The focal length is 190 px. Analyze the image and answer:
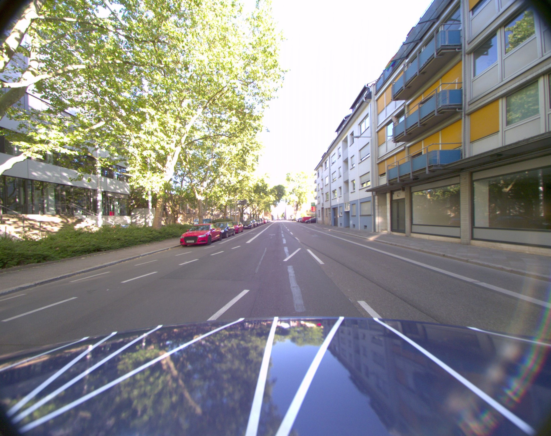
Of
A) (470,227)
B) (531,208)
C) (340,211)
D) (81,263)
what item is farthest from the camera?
(340,211)

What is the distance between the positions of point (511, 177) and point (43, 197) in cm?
3220

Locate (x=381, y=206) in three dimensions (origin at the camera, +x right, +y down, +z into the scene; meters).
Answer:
(9.11, -1.20, 16.81)

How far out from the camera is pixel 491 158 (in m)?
6.95

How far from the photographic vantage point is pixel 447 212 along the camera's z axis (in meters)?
12.8

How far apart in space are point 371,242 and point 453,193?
6.25 meters

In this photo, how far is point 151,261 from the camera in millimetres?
8588

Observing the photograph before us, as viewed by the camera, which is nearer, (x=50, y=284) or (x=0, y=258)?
(x=50, y=284)

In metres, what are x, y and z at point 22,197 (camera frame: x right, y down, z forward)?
(-22.30, -2.03, 16.96)

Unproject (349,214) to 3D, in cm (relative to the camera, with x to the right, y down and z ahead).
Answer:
(977, -71, 2604)

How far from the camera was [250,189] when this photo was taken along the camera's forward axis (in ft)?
113

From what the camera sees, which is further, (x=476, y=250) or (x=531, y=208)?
(x=531, y=208)

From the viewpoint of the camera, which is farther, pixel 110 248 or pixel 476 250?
pixel 110 248

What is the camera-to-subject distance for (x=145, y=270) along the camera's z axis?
7.01 m

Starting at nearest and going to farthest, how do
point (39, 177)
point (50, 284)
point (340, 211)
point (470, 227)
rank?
1. point (50, 284)
2. point (470, 227)
3. point (39, 177)
4. point (340, 211)

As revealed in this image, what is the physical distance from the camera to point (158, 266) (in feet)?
24.9

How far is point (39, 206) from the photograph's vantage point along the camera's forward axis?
16223 mm

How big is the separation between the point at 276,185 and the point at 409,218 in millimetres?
44642

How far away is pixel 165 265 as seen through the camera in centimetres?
763

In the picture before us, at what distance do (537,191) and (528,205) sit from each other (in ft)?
3.58

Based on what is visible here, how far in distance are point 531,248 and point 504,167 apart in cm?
310

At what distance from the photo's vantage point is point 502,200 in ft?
41.6

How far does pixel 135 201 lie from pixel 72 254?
33.8 meters
